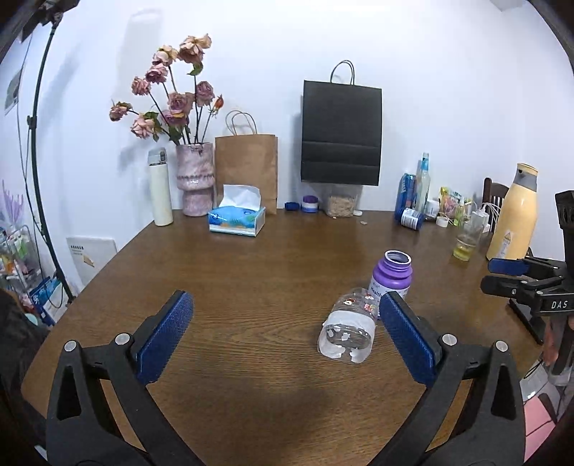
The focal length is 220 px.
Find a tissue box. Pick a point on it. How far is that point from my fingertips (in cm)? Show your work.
Where the fingertips would meet: pixel (284, 285), depth ≈ 13.1 cm
Tissue box: pixel (236, 220), depth ≈ 55.0 cm
Forward = object depth - fingertip depth = 55.0 - 13.1 = 41.9 cm
Right of the fingertips ≈ -12.3 cm
Down from the fingertips ≈ -5.3 cm
Straight-line distance = √(forward² + right² + down²) = √(41.9² + (-12.3)² + (-5.3)²) = 44.0 cm
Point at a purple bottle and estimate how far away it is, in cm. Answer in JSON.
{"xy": [393, 271], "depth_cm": 27.6}
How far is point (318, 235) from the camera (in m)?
0.593
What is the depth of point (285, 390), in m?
0.194
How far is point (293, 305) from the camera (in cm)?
33.2
